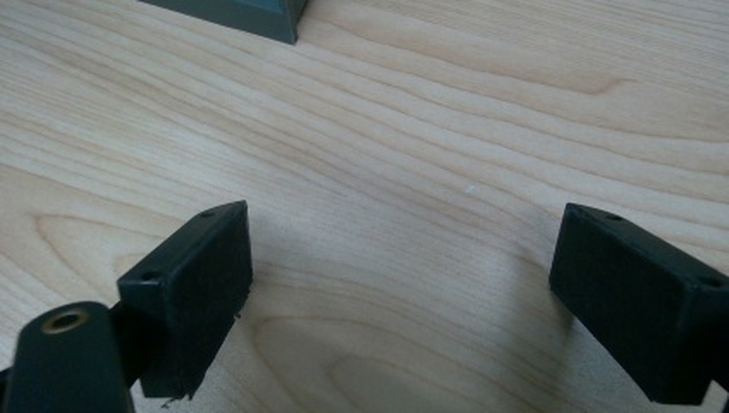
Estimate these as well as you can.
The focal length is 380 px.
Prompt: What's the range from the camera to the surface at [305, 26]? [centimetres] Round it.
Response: 15 centimetres from the camera.

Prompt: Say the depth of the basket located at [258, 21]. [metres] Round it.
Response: About 0.14 metres from the camera.

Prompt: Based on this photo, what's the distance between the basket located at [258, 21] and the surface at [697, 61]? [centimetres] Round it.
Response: Close to 16 centimetres.

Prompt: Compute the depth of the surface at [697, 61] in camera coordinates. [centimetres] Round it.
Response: I'd estimate 14 centimetres.

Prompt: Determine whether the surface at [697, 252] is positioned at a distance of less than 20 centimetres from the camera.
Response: Yes.

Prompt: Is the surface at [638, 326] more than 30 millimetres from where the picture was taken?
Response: Yes.

